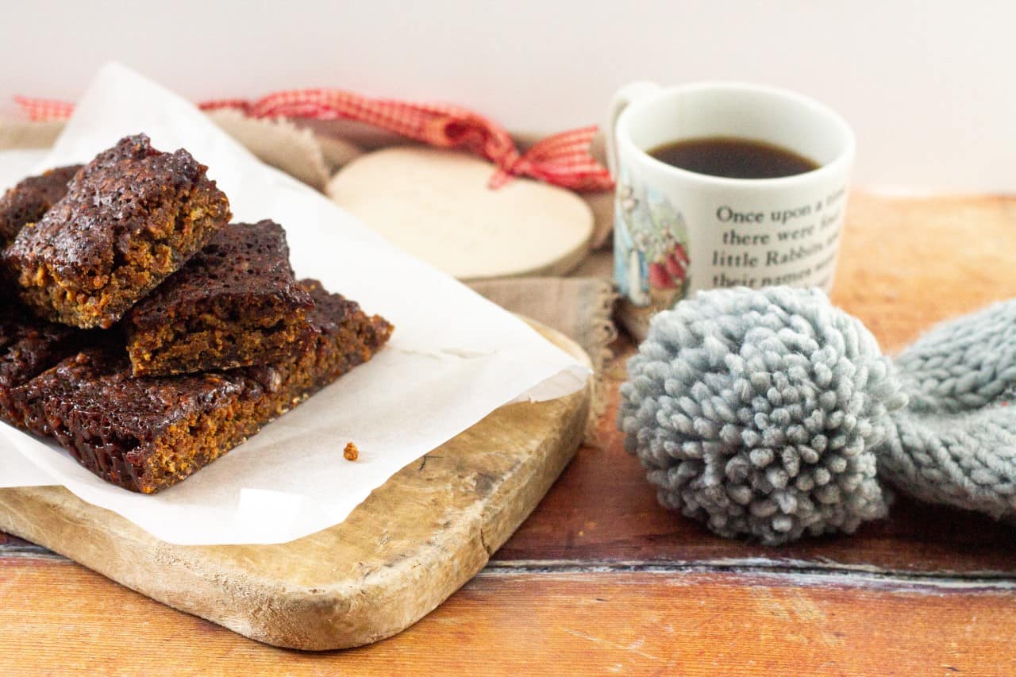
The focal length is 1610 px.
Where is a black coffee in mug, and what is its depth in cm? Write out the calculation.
Pixel: (733, 156)
Edge pixels: (649, 151), (818, 165)
Size in the image = √((818 - 649)² + (165 - 151)²) = 170 px
Actual size ≈ 5.8 cm
Depth = focal length · actual size / size in the image = 1610 · 5.8 / 170 = 54.9 cm
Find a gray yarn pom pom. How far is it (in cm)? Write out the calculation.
Pixel: (760, 412)
Edge pixels: (632, 359), (874, 463)
Size in the image = √((874 - 632)² + (463 - 359)²) = 263 px
Actual size ≈ 7.4 cm
Depth = focal length · actual size / size in the image = 1610 · 7.4 / 263 = 45.3 cm
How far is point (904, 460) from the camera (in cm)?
46.1
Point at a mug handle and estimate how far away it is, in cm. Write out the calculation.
Pixel: (616, 113)
Edge pixels: (606, 167), (637, 80)
Size in the image = √((637 - 606)² + (167 - 80)²) = 92 px
Actual size ≈ 3.2 cm
Depth = focal length · actual size / size in the image = 1610 · 3.2 / 92 = 56.0 cm
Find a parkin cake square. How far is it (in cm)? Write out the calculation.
Pixel: (187, 402)
Edge pixels: (28, 427), (385, 341)
Size in the image = √((385 - 28)² + (427 - 341)²) = 367 px
Actual size ≈ 10.6 cm
Depth = focal length · actual size / size in the image = 1610 · 10.6 / 367 = 46.5 cm
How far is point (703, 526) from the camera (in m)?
0.479
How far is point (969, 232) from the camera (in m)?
0.643
